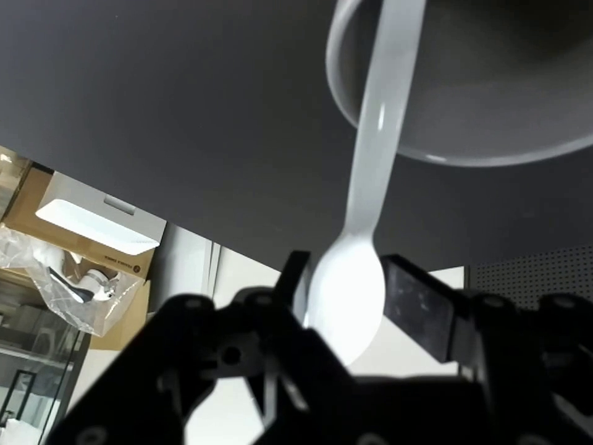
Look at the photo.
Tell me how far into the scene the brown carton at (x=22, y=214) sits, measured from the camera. 1.59 m
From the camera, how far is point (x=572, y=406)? 0.12 m
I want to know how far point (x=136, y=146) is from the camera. 0.42 m
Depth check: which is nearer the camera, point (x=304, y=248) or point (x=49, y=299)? point (x=304, y=248)
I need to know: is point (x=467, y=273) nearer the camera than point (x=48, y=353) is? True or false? true
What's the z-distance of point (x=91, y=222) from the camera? 1.41 m
